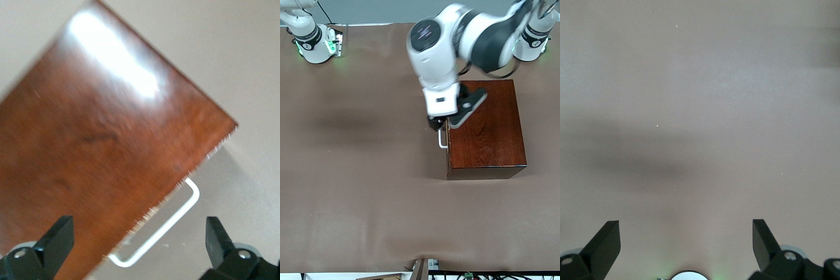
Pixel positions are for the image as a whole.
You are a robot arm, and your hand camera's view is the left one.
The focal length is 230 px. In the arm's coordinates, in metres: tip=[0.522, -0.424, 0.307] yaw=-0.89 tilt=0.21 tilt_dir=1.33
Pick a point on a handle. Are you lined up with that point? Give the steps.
Handle: pixel (165, 226)
Where the gripper would land: (157, 201)
Gap right in the picture ≈ -0.010 m, after correcting for the viewing angle (in raw pixels, the point is right of the landing spot)
Gap up in the picture ≈ -0.090 m
Picture right, in the arm's axes = (cos(yaw), sin(yaw)) = (cos(-0.89), sin(-0.89)) = (0.629, -0.777)
Picture up, in the arm's axes = (-sin(yaw), cos(yaw)) = (0.777, 0.629)
Move = gap right × picture right + gap up × picture up = -0.010 × (0.629, -0.777) + (-0.090) × (0.777, 0.629) = (-0.076, -0.049) m
New position = tip + move = (0.522, -0.424) + (-0.076, -0.049) = (0.446, -0.473) m
Length of the move = √((-0.076)² + (-0.049)²) = 0.090 m
Lined up (within 0.02 m)? 0.090 ≥ 0.02, so no
